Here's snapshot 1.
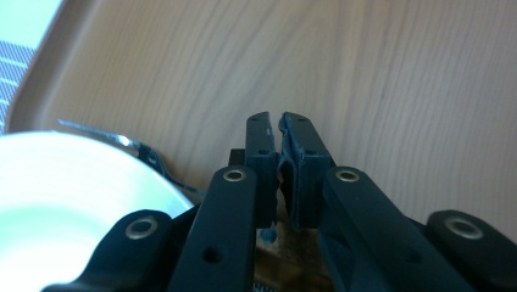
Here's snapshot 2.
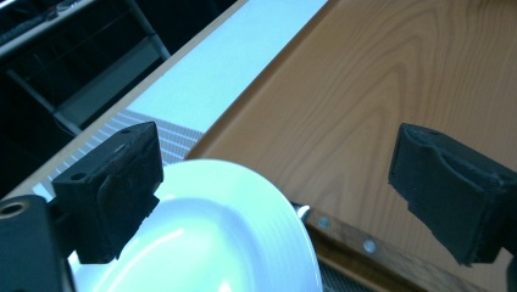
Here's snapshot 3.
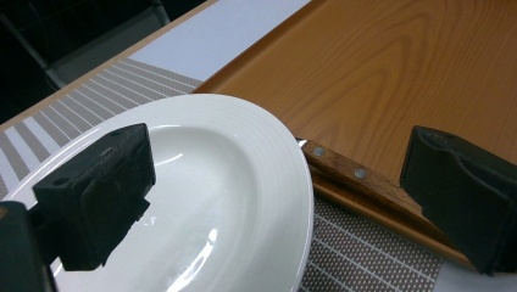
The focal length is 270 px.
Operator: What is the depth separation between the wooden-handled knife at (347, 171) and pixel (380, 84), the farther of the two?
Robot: 6.7cm.
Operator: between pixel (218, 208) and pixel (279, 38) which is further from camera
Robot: Pixel (279, 38).
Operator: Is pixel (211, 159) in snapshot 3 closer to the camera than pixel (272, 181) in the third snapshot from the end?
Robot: No.
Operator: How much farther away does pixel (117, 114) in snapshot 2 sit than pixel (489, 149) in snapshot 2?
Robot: 25.0cm.
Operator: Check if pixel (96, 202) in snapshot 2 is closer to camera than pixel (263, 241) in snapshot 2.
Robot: Yes.
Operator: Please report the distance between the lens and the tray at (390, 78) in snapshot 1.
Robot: 11.3cm.
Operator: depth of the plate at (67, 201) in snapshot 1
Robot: 10.5cm.
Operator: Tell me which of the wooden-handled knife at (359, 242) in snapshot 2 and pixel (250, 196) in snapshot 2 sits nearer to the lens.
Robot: The wooden-handled knife at (359, 242) in snapshot 2.
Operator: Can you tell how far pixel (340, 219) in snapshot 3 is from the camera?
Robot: 15.0cm.
